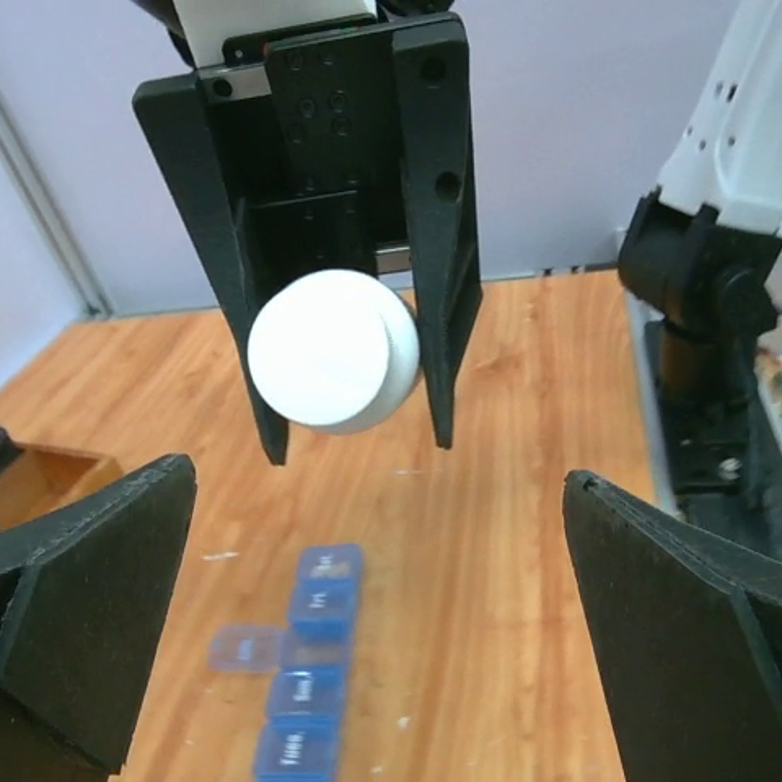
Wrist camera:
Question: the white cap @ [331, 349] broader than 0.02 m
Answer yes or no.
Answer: Yes.

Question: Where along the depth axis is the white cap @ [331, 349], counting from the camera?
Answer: I'd say 6.6 in.

